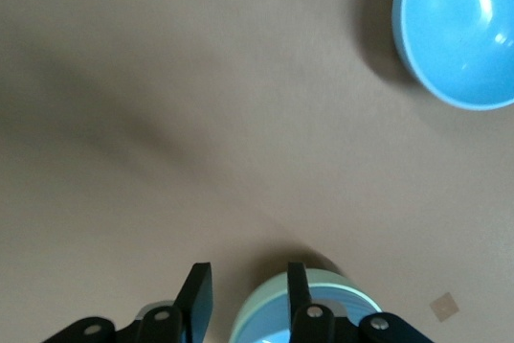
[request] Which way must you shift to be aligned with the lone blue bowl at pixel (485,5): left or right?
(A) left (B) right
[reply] (B)
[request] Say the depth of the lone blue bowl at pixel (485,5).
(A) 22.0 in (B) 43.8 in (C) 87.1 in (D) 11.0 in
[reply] (D)
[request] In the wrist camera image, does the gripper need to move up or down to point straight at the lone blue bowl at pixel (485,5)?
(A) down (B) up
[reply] (B)
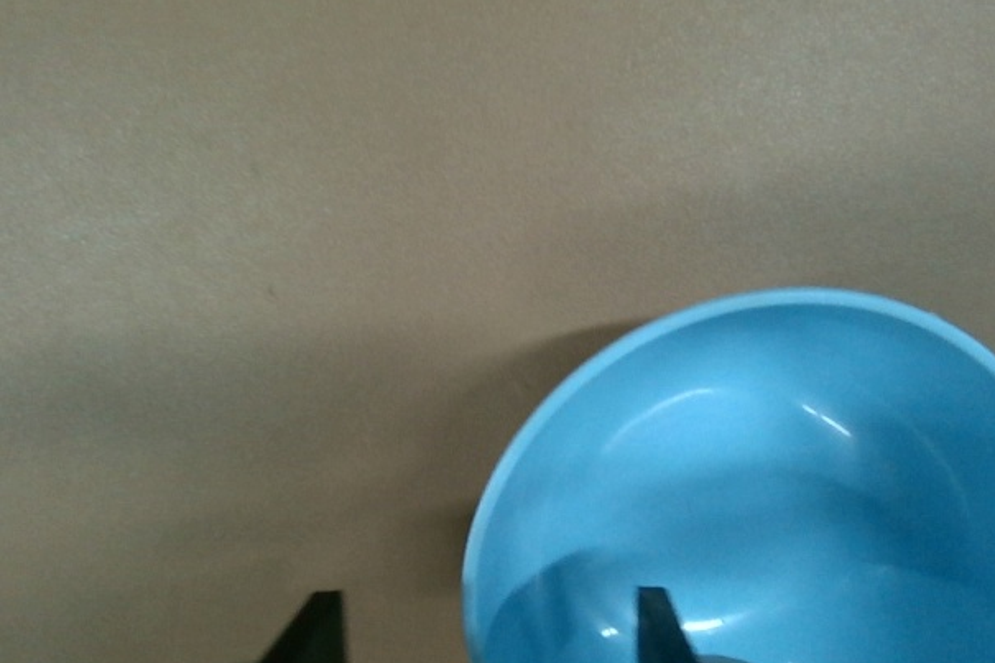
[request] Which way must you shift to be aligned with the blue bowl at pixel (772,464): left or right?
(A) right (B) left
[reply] (A)
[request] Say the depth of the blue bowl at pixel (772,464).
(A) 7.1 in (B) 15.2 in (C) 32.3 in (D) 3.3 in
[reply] (A)
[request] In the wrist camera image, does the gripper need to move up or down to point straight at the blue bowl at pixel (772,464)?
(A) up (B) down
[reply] (A)
